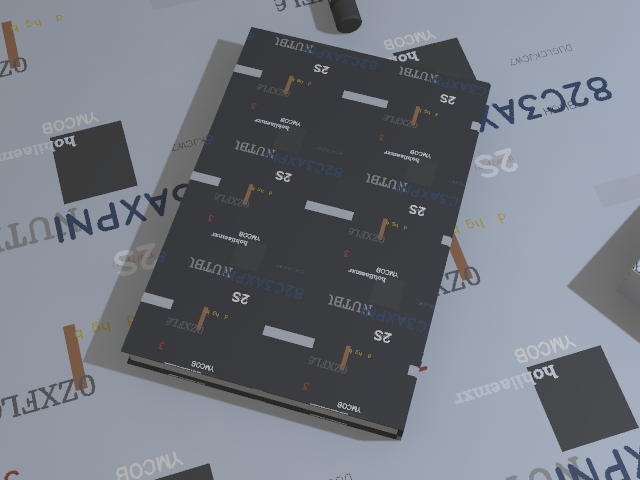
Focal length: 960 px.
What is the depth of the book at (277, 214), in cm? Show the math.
Actual size ≈ 13.2 cm
Opposite edges: (186, 189), (445, 262)
Size in pixels = √((445 − 186)² + (262 − 189)²) = 269 px
Depth = focal length × actual size ÷ size in pixels = 960 × 13.2 ÷ 269 = 47.1 cm
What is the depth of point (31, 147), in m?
0.506
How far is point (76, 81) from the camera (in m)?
0.526
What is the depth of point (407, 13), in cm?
54.9
